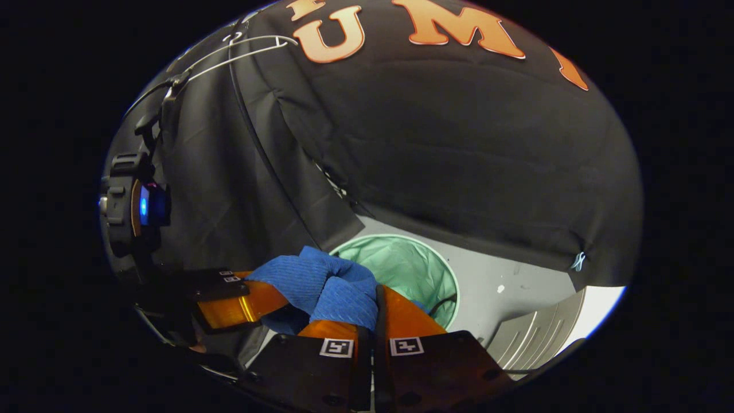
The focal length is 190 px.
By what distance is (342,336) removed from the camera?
3.01 inches

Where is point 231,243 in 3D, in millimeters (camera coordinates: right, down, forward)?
(-728, 197, 768)

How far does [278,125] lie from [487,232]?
4.166ft

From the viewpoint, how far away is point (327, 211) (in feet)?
3.42

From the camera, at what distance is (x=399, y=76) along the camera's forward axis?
0.42m

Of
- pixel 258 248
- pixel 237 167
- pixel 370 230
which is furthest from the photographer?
pixel 370 230

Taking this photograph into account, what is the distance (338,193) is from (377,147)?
46.5 centimetres

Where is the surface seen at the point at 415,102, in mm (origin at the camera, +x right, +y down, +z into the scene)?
(153, -402, 489)

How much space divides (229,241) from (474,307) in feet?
4.32

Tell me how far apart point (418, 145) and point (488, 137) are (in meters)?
0.27

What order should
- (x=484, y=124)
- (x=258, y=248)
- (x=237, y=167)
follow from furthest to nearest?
1. (x=258, y=248)
2. (x=237, y=167)
3. (x=484, y=124)

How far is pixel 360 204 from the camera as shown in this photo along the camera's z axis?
1.14 m

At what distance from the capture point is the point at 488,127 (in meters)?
0.43

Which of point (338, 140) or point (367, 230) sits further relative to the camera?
point (367, 230)

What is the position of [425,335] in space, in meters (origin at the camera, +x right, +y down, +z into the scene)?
(0.032, 0.079, 0.077)

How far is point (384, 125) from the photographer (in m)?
0.64

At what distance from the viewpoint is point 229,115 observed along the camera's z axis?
53.9 cm

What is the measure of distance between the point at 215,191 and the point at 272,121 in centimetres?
48.6

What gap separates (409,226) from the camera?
1077 mm

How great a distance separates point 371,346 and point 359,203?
107.5 cm

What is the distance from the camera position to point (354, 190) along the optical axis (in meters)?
1.06

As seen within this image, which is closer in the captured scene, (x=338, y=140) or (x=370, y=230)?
(x=338, y=140)

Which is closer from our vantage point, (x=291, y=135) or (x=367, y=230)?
(x=291, y=135)
